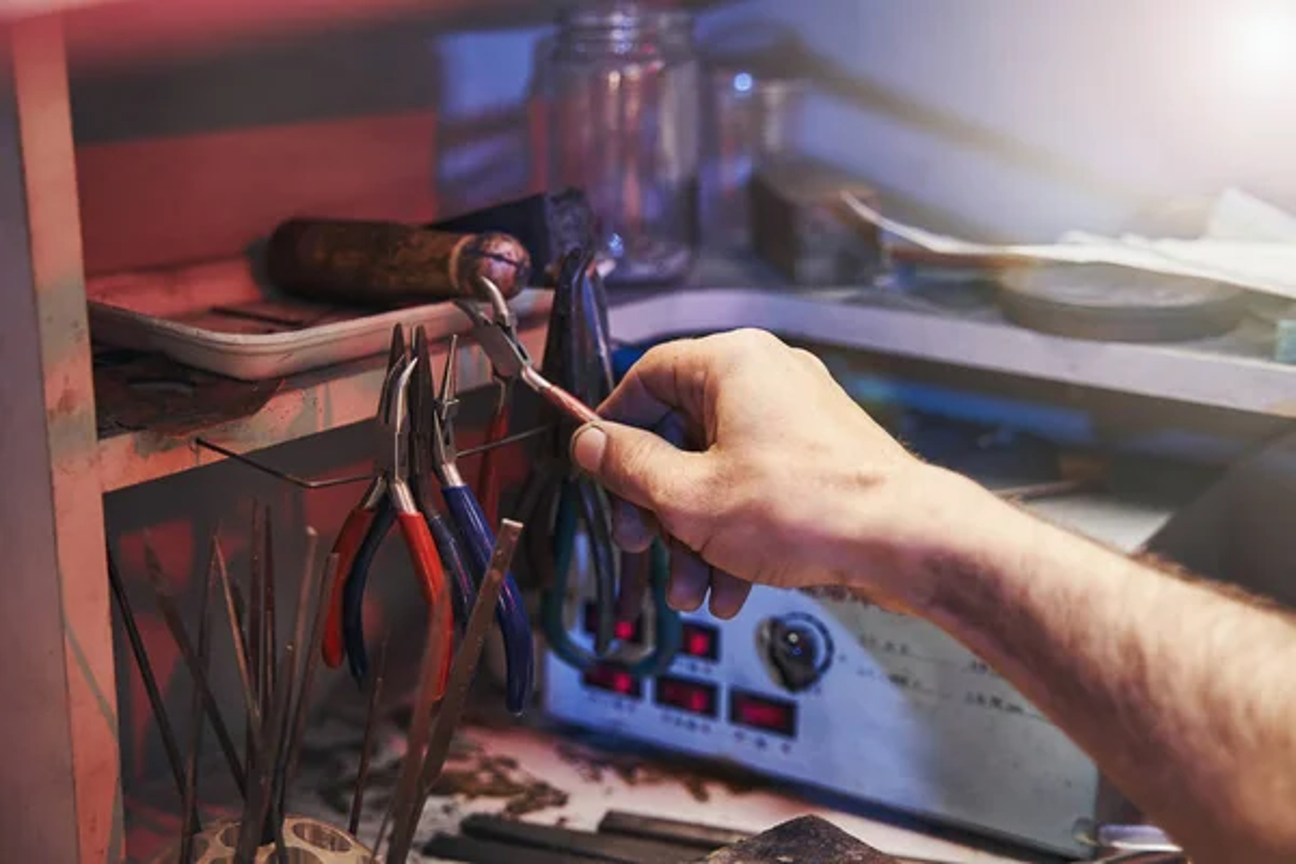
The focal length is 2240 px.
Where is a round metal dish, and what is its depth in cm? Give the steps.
Pixel: (1119, 303)
Opposite edges: (1001, 294), (1245, 312)
Span in the image = sqrt((1245 - 1001)**2 + (312 - 294)**2) = 245 px
Real span ~ 11.1 cm
Depth = focal length * real span / span in the image = 2240 * 11.1 / 245 = 101.5 cm
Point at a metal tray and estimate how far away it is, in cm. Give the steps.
Pixel: (251, 320)
Opposite edges: (91, 312), (545, 307)
Span in the image = sqrt((545 - 91)**2 + (312 - 307)**2) = 454 px
Real span ~ 18.3 cm
Depth = focal length * real span / span in the image = 2240 * 18.3 / 454 = 90.3 cm
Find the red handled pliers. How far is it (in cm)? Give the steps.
Pixel: (379, 523)
Opposite edges: (361, 679), (400, 329)
Span in the image = sqrt((400 - 361)**2 + (679 - 329)**2) = 352 px
Real span ~ 13.2 cm
Depth = focal length * real span / span in the image = 2240 * 13.2 / 352 = 84.0 cm
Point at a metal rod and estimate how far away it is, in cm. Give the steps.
Pixel: (355, 478)
Opposite edges: (195, 443), (549, 430)
Span in the image = sqrt((549 - 195)**2 + (443 - 430)**2) = 354 px
Real span ~ 13.2 cm
Depth = focal length * real span / span in the image = 2240 * 13.2 / 354 = 83.5 cm
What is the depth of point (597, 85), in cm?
117.2
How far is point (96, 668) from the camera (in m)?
0.816
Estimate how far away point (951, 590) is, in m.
0.787
